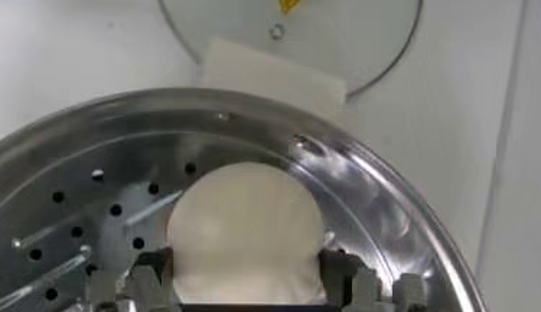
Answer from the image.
Prompt: the depth at the spot at pixel (48, 88)? Round it. Say it as you would aloud.
Response: forty-two centimetres

Prompt: Let me know the depth of the spot at pixel (133, 182). Round it. Say it as you would aloud.
Response: twenty-seven centimetres

Prompt: Could you figure out which of the spot at pixel (534, 311) and the spot at pixel (331, 159) is farther away?
Response: the spot at pixel (534, 311)

